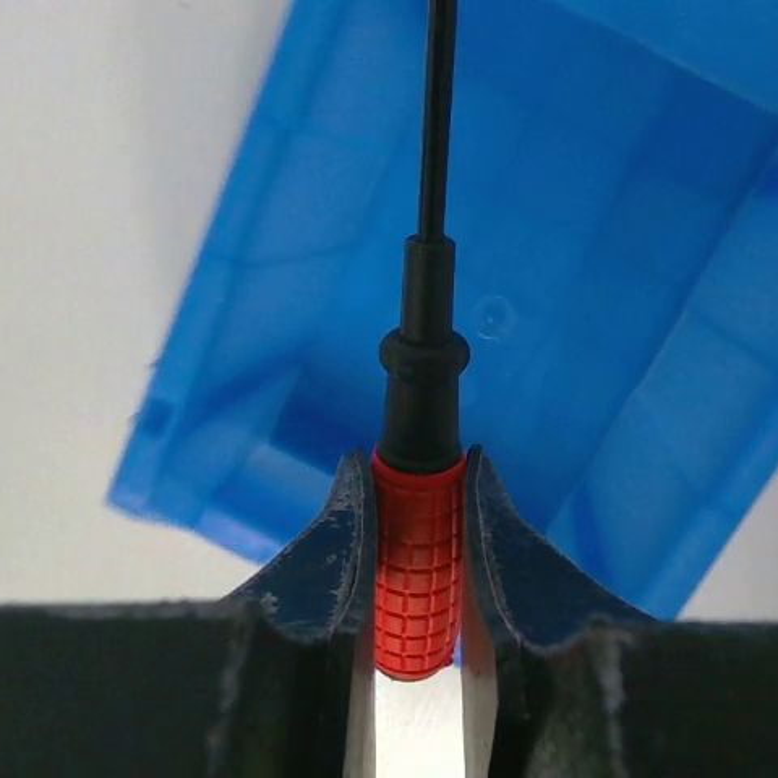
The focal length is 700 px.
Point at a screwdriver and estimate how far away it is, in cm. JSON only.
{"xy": [425, 352], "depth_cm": 12.2}
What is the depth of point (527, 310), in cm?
27.8
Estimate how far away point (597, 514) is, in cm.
25.3
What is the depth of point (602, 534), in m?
0.24
